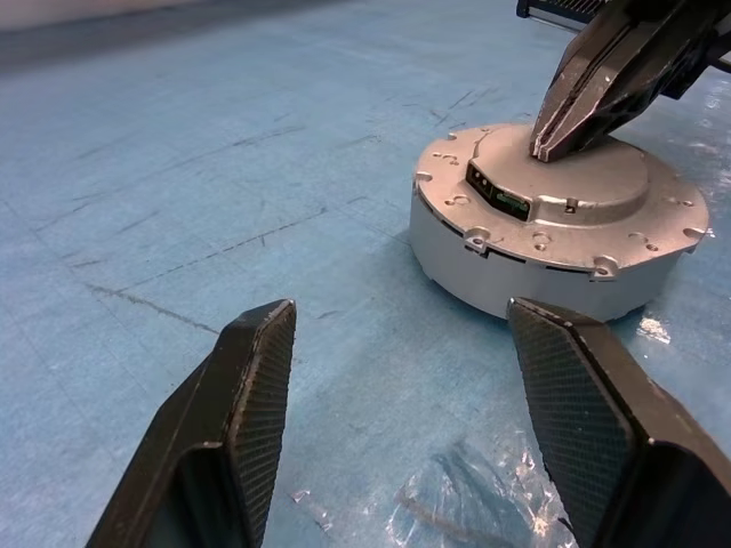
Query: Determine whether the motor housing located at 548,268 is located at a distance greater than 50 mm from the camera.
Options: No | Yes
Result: Yes
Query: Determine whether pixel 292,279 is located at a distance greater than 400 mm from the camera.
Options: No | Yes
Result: No
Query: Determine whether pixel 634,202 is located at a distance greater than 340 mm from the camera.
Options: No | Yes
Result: No
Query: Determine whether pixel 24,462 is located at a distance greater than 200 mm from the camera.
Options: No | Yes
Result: No
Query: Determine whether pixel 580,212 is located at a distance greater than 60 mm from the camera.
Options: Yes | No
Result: Yes
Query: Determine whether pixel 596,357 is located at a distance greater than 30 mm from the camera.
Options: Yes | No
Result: Yes
